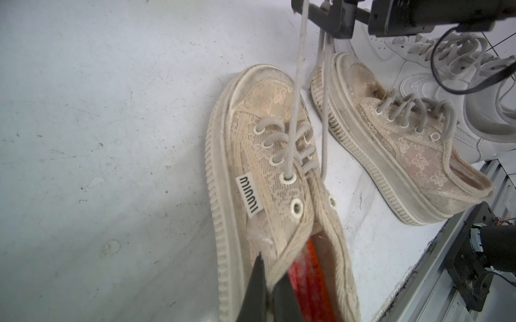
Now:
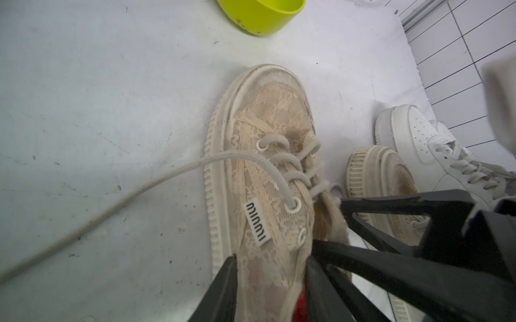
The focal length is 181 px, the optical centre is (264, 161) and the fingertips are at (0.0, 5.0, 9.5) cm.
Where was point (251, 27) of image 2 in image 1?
out of view
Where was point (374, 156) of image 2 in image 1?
[330, 62]
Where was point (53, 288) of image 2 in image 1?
[75, 226]
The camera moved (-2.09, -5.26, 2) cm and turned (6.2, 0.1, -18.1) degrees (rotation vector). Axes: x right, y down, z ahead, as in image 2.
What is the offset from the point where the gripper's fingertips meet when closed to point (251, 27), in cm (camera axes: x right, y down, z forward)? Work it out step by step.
In image 1: out of view, so can't triangulate
Depth by eye ≈ 19.7 cm
Right of the camera ≈ -1.5 cm
Down from the camera ≈ -13.7 cm
From the fingertips = (right, down, depth) − fingertips = (-1.5, -13.7, 19.7) − (0.0, 5.0, 9.5) = (-1.5, -18.7, 10.2) cm
If I closed now, would that point be between the fingertips? no
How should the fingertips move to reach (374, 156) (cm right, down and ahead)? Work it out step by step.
In image 1: (330, 62)
Lens distortion: small, but non-square pixels can throw off triangulation
Depth by eye ≈ 21.3 cm
Right of the camera = (x − centre x) × depth / focal length = (374 − 264) × 21.3 / 181 = 12.9 cm
Down from the camera = (y − centre y) × depth / focal length = (156 − 161) × 21.3 / 181 = -0.6 cm
From the fingertips = (right, down, depth) − fingertips = (12.9, -0.6, 21.3) − (0.0, 5.0, 9.5) = (12.9, -5.6, 11.8) cm
If I closed now, would that point be between the fingertips? no
